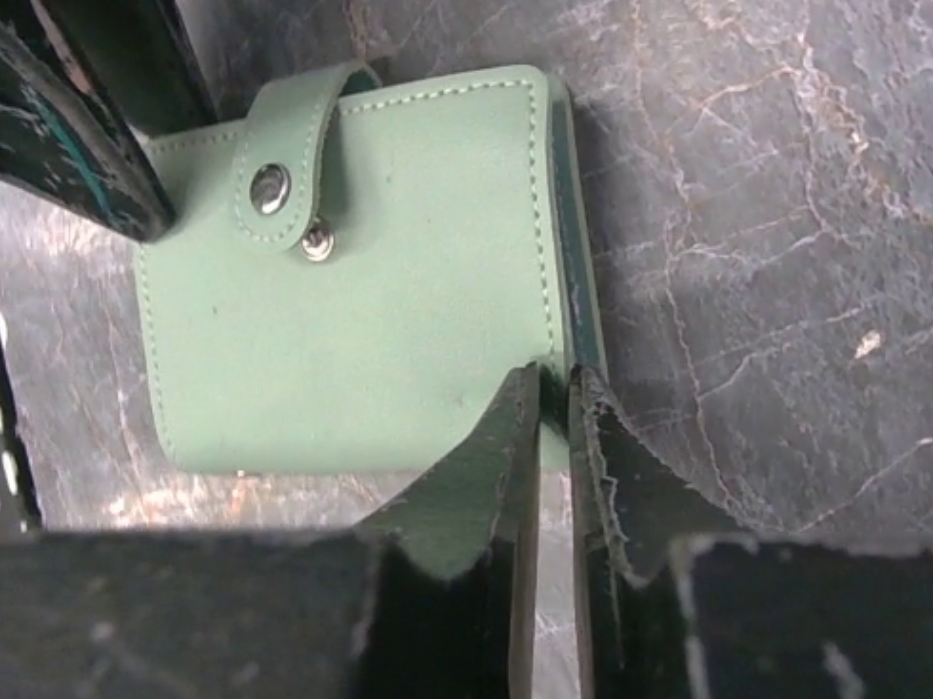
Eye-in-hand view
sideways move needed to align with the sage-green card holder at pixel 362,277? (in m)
0.038 m to the left
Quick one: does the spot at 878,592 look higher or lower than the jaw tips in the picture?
lower
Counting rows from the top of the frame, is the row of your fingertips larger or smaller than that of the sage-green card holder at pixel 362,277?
larger
